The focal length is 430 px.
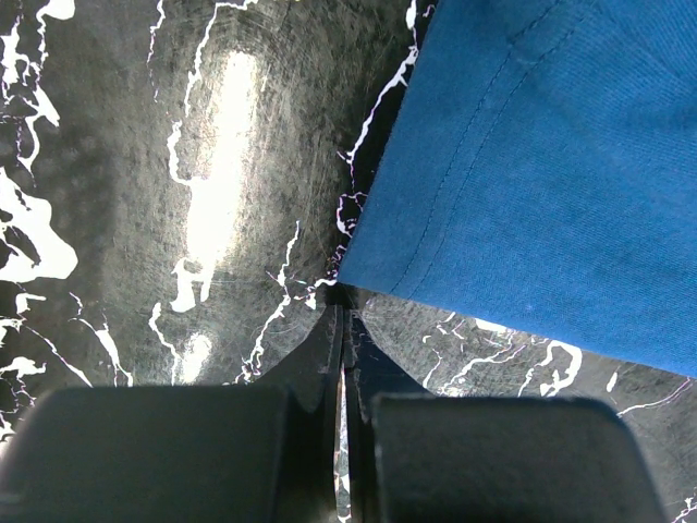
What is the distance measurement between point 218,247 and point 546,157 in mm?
105

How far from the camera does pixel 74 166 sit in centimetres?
12.7

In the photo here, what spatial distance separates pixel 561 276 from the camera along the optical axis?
0.14m

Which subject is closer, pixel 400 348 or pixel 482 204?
pixel 400 348

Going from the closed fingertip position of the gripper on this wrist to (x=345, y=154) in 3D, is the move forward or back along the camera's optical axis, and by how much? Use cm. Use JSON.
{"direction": "back", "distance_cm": 2.5}

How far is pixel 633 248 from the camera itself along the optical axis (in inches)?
5.36

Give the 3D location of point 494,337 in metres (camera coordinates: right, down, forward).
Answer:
(0.054, 0.027, 0.158)

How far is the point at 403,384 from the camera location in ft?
0.28

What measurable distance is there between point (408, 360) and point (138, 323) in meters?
0.11

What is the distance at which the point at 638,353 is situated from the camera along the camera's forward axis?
6.11 inches

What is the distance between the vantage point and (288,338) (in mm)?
159

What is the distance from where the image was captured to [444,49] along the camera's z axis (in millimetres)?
109

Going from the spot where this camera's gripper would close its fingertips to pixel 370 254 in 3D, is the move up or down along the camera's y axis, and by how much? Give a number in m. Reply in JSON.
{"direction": "up", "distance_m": 0.023}

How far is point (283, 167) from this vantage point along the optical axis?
0.13 m

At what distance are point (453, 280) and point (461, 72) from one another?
0.210 ft

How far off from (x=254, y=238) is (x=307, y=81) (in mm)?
51

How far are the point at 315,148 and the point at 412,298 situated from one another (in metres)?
0.06

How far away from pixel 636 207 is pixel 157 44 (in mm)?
146

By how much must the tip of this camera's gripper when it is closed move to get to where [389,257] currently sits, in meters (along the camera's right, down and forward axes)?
(0.015, -0.022, -0.010)

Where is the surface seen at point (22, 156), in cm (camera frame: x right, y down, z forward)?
(-9.8, -3.3, 12.5)

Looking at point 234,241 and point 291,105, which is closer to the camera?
point 291,105

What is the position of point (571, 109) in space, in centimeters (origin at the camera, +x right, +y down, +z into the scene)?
(6.1, -4.3, 11.5)

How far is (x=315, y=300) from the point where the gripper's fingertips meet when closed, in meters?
0.01

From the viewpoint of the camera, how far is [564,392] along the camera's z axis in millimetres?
173
